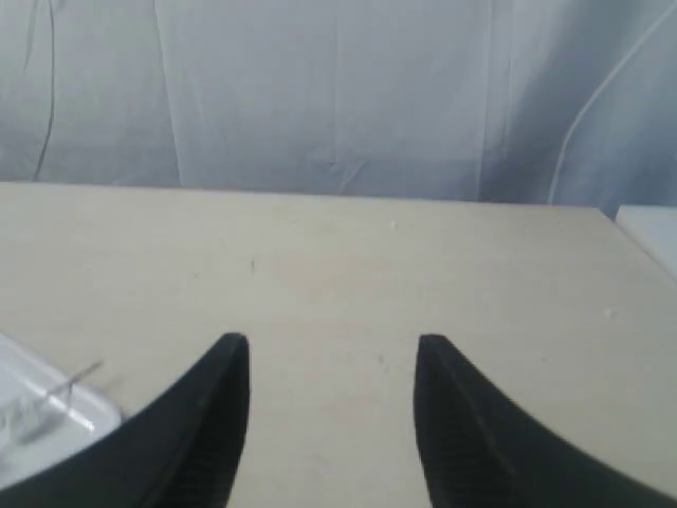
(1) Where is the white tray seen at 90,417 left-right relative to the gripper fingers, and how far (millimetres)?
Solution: Left by 163 mm.
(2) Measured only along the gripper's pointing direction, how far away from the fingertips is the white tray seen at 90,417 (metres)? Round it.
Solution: 0.19 m.
